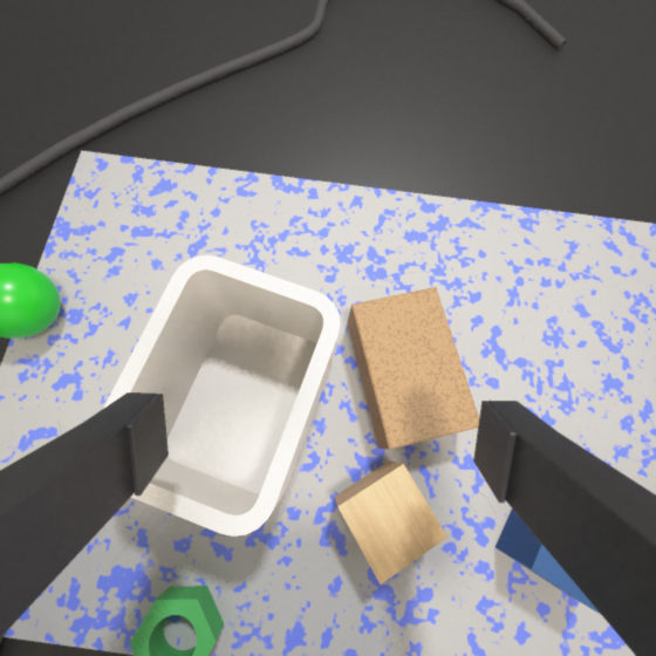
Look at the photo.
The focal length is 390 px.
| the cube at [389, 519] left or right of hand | Right. |
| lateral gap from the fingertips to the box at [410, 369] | Right by 4 cm. |
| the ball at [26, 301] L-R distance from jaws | Left by 15 cm. |
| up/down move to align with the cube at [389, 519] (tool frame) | Down by 7 cm. |
